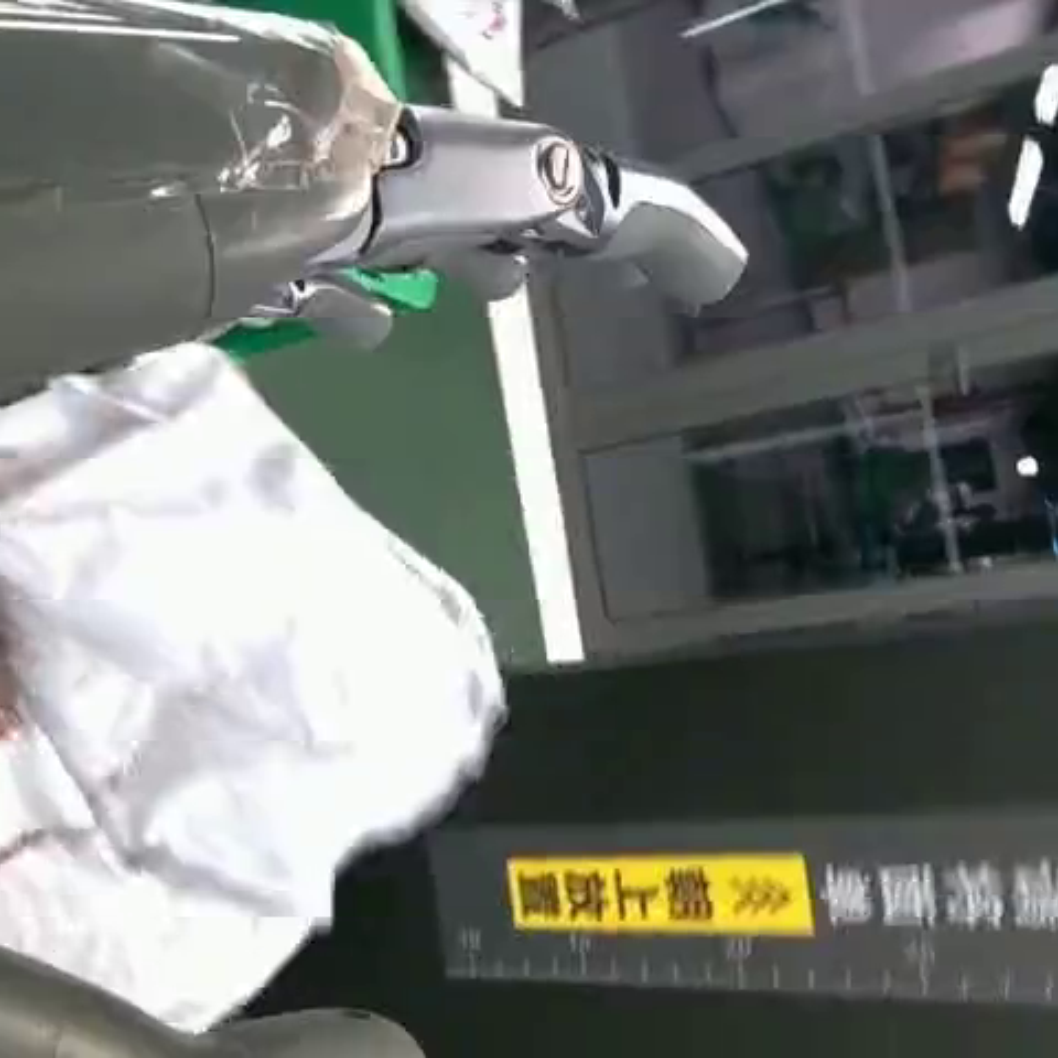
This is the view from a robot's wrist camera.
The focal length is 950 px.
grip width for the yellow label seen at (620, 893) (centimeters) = 2.3
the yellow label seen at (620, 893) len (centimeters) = 9.1
